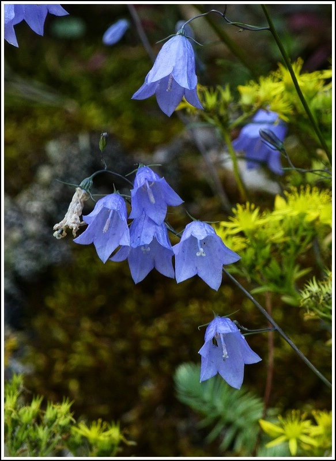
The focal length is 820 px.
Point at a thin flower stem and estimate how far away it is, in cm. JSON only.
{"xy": [297, 83], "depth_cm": 21.8}
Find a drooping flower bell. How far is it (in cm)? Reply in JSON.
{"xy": [172, 76], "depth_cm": 21.8}
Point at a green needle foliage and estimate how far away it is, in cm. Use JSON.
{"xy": [221, 409], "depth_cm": 27.9}
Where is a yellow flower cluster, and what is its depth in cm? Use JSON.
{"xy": [286, 93], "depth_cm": 26.3}
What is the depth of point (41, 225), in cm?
34.2
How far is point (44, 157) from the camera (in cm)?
36.3
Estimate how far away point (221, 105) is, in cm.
26.6
